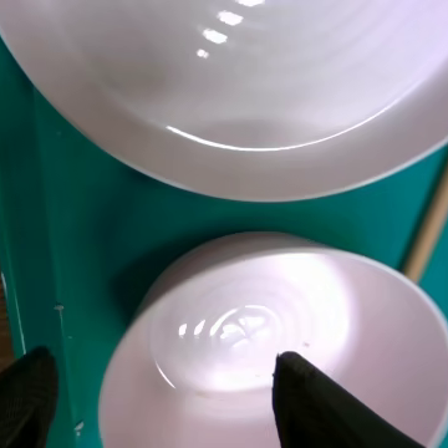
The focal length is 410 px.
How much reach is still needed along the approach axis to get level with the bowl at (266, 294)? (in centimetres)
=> 6.9 cm
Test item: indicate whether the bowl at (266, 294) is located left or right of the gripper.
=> Right
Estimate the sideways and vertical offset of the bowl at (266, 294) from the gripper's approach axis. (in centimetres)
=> 4.2 cm right, then 2.8 cm down
